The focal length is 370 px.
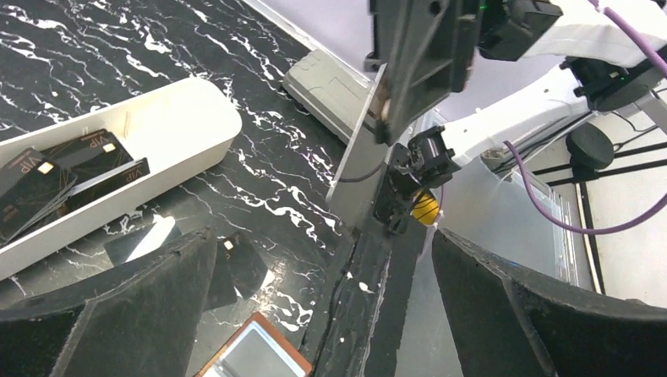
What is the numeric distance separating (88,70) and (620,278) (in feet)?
9.602

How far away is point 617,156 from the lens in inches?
72.61

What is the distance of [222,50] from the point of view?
65.1cm

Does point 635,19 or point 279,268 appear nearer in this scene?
point 635,19

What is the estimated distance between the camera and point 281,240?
54.0 centimetres

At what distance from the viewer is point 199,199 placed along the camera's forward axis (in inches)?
19.82

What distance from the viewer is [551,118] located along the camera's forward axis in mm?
539

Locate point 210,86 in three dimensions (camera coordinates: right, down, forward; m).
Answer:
(-0.168, -0.139, 0.496)

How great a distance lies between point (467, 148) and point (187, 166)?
0.411 metres

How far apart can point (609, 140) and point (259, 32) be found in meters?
1.921

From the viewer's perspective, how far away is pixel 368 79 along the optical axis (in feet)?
2.865

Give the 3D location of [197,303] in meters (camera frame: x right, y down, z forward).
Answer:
(-0.049, 0.041, 0.129)

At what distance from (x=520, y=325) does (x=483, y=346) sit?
2.3cm

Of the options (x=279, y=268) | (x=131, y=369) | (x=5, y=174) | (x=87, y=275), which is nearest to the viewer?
(x=131, y=369)

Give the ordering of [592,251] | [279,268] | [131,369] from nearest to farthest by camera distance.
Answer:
[131,369] → [279,268] → [592,251]

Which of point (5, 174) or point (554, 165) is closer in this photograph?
point (5, 174)

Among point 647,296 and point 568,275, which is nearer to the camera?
point 568,275

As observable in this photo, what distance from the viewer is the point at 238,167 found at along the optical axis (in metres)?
0.560

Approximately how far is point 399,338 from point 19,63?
652mm

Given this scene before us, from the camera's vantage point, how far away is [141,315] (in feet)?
0.296

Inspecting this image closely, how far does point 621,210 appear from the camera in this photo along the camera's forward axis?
2.491 meters

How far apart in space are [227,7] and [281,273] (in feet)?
1.738

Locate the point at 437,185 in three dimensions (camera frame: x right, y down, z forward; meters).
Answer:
(0.179, -0.005, 0.635)
